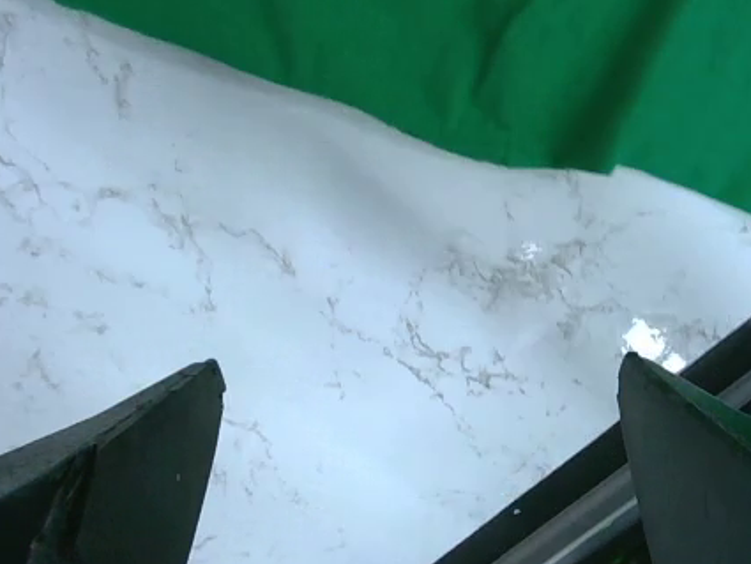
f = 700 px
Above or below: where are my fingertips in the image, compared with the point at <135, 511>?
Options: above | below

above

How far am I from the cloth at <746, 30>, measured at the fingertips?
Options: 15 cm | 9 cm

15 cm

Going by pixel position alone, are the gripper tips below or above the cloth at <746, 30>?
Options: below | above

below

